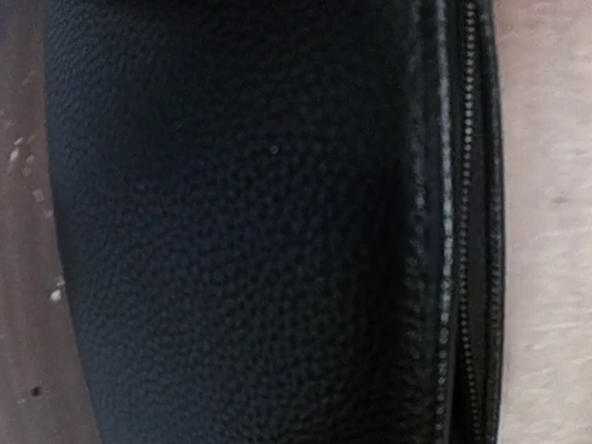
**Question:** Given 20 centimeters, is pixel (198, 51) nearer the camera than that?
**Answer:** Yep

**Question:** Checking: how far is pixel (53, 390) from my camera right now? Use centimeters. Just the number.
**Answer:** 15.0

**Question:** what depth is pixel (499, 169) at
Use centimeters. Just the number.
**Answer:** 9.6

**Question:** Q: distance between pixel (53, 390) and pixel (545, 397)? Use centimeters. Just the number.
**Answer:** 15.9

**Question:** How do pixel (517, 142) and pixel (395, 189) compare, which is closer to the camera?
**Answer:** pixel (395, 189)

